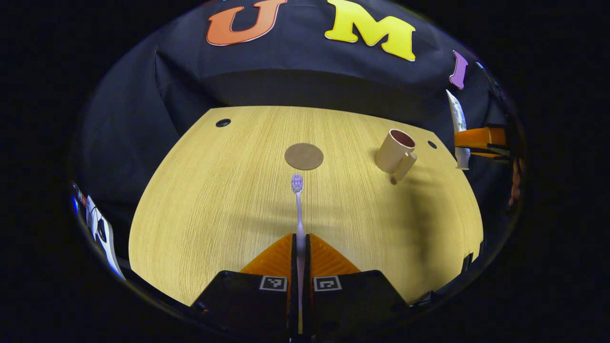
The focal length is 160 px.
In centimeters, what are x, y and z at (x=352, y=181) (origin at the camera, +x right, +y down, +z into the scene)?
(9.9, 1.9, 29.9)

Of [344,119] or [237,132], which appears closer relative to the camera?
[237,132]

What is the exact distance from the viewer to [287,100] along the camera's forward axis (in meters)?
0.451

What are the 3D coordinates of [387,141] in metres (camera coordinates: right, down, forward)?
(0.181, -0.079, 0.289)

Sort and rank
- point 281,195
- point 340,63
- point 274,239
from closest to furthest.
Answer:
point 274,239 < point 281,195 < point 340,63

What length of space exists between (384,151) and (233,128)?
40.5 centimetres

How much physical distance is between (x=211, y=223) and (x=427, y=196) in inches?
18.90

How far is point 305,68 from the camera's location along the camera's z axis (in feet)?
1.150

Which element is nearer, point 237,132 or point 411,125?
point 237,132

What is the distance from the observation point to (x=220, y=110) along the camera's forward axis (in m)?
0.462

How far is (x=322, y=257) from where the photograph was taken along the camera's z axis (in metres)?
0.101

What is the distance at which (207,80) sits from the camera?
33.7 cm

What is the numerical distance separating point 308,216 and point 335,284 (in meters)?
0.183

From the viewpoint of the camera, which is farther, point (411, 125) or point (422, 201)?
point (411, 125)

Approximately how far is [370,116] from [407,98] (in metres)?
0.183

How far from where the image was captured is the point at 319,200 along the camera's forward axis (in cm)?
26.4

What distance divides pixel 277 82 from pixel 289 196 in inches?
15.59

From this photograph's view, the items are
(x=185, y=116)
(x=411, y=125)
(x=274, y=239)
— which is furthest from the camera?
(x=411, y=125)

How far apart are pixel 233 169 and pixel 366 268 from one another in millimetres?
330

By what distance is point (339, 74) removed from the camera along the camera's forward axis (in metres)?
0.361

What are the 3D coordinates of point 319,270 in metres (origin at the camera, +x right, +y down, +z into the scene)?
(0.010, 0.076, 0.083)

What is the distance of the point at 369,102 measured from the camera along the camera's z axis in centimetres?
44.4

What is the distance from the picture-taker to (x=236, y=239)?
0.203m
